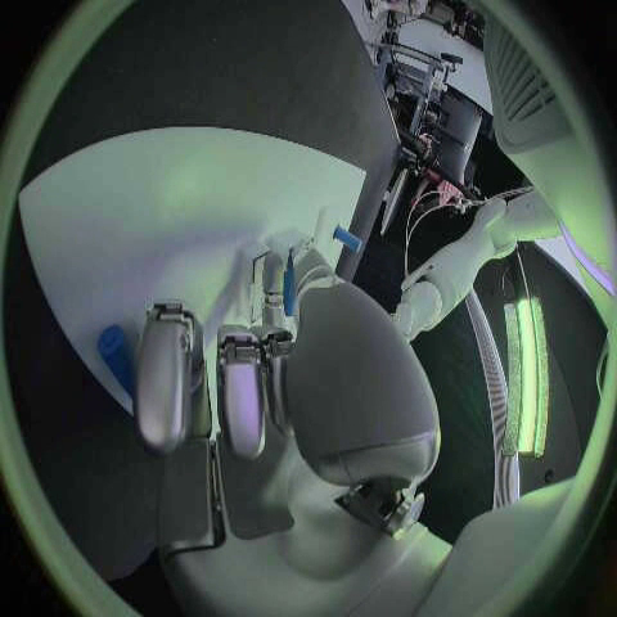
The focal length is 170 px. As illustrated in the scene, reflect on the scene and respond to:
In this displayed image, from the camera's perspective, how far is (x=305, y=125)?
10.9 centimetres

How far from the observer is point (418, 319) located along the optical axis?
0.318 meters

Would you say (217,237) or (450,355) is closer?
(217,237)

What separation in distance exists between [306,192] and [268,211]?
0.052 m

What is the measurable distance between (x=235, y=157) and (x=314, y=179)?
0.311 feet

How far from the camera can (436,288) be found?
315 millimetres

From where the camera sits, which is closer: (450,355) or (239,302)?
(239,302)

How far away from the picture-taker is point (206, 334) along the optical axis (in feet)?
0.402

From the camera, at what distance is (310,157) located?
0.133 metres

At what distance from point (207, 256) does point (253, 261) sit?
33 millimetres

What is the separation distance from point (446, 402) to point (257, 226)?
5.142 feet

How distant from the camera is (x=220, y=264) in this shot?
0.353 feet

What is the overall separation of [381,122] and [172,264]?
37.5 centimetres

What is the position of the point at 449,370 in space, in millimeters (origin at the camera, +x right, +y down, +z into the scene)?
(1262, 449, 1165)

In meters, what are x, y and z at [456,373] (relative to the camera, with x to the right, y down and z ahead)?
(1.365, 0.479, 1.155)

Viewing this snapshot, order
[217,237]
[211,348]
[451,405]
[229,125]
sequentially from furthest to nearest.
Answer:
[451,405]
[211,348]
[217,237]
[229,125]

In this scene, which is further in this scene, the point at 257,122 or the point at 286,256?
the point at 286,256

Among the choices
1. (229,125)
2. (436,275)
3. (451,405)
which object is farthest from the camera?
(451,405)

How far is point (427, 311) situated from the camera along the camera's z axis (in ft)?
1.024

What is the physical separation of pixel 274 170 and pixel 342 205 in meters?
0.167

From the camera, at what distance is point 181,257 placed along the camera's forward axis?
0.080 m

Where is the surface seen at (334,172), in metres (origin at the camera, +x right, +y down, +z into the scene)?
(0.036, -0.129, 0.183)

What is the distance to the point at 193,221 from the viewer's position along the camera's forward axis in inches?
3.04
